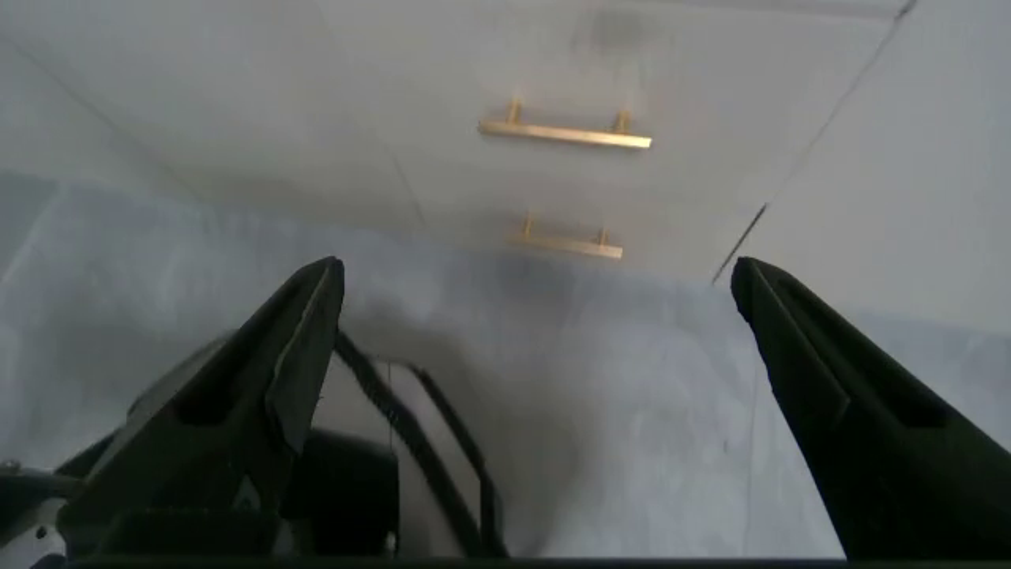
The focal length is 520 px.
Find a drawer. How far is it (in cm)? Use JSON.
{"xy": [729, 78], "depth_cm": 33.2}
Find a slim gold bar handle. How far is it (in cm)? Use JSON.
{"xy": [507, 127], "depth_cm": 41.6}
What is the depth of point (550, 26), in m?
0.327
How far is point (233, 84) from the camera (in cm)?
45.9
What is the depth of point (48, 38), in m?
0.463
